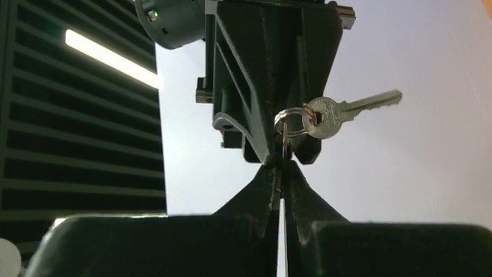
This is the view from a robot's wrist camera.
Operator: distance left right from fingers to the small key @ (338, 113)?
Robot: Estimate: 2.1 centimeters right.
